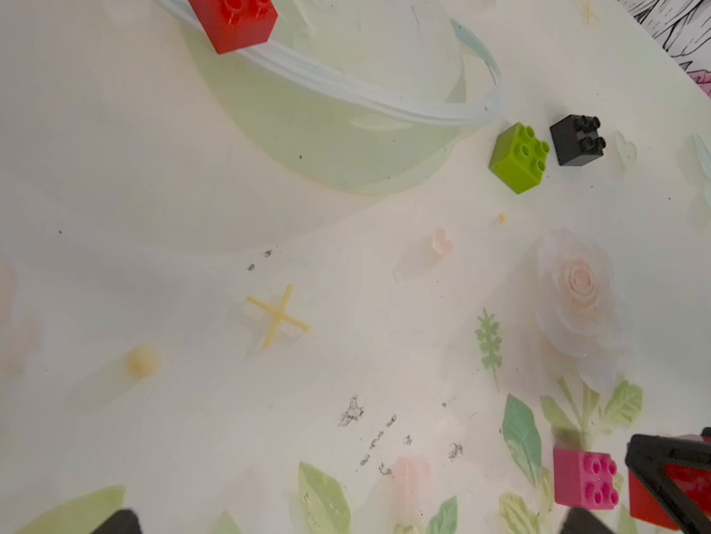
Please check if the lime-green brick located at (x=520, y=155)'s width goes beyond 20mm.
yes

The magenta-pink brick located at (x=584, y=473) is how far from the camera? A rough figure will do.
273mm

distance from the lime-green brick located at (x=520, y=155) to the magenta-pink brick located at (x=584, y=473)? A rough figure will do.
198mm

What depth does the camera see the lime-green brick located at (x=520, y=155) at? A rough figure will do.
293mm

